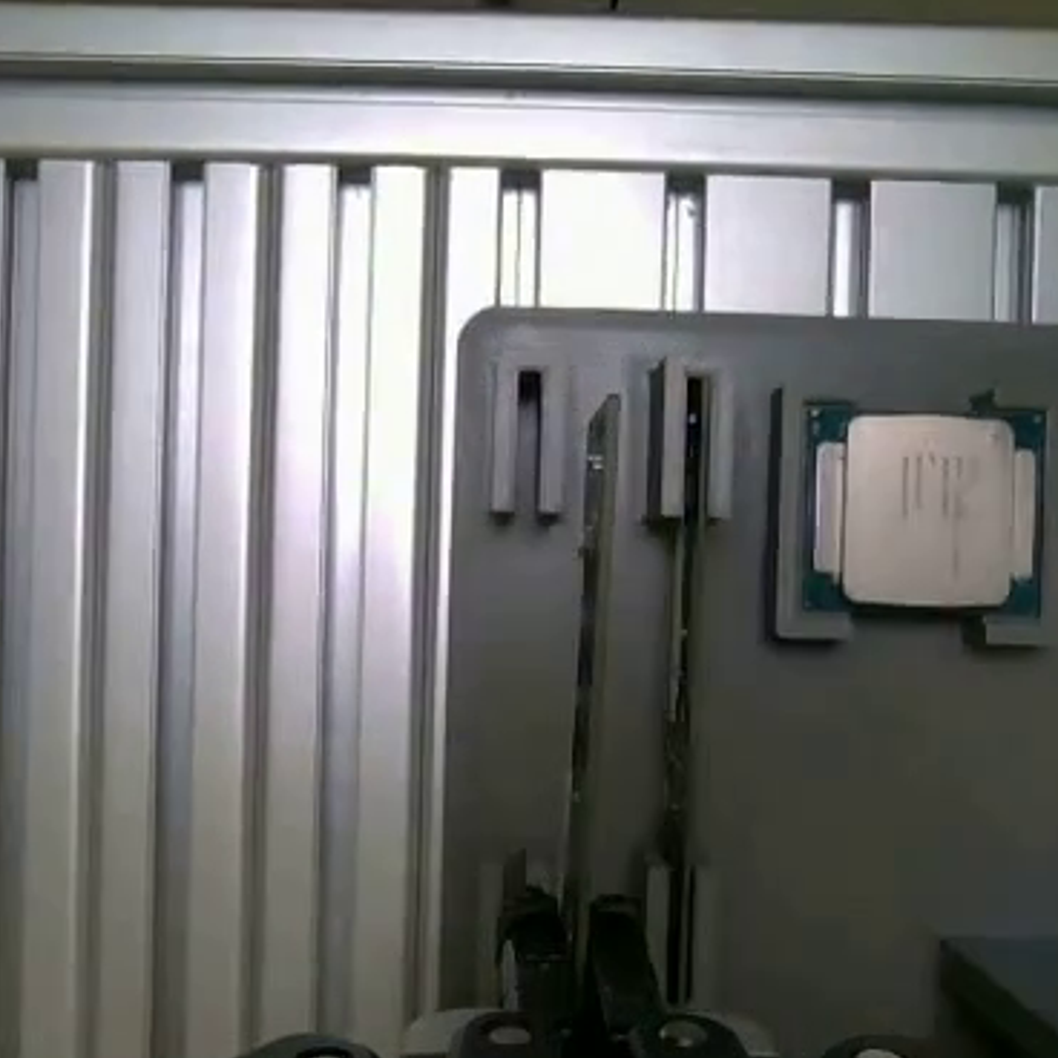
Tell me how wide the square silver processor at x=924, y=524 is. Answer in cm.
4.9 cm
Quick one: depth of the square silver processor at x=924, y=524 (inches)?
9.8 in
